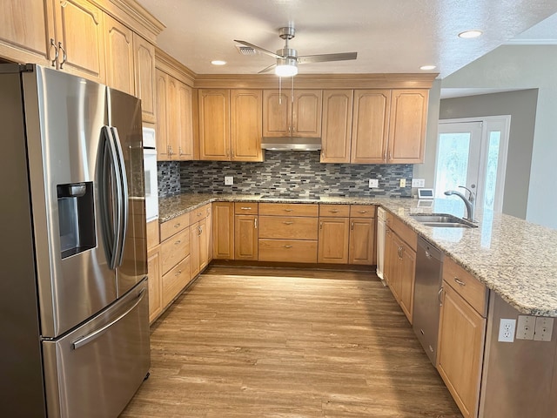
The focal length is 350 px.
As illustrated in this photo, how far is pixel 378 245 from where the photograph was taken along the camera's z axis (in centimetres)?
410

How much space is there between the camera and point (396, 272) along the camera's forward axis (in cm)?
327

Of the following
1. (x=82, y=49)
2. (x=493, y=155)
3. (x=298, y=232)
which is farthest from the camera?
(x=493, y=155)

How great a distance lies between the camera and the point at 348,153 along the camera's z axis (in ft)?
14.6

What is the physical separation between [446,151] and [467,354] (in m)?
5.43

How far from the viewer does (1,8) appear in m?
1.36

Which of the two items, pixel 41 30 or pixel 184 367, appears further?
pixel 184 367

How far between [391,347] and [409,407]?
655 millimetres

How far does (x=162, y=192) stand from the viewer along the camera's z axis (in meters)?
4.31

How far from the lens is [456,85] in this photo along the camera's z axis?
5.04m

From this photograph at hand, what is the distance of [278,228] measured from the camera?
14.4 ft

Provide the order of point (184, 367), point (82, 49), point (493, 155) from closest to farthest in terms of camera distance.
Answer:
point (82, 49) < point (184, 367) < point (493, 155)

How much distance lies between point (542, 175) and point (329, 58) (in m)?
4.18

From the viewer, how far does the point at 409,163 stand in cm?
441

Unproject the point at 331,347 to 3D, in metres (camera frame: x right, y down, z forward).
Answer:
(0.40, 1.04, 2.65)

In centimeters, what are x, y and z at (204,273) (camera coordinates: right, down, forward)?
(-91, 79, 432)

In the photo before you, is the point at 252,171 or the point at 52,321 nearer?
the point at 52,321

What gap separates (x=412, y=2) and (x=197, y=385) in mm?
2777

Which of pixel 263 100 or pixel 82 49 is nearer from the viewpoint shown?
pixel 82 49

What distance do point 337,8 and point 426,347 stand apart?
2.35 meters

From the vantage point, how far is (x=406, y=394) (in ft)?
6.98

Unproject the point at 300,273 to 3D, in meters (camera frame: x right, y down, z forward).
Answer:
(0.27, 0.80, 4.34)

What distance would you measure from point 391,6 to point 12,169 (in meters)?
2.32
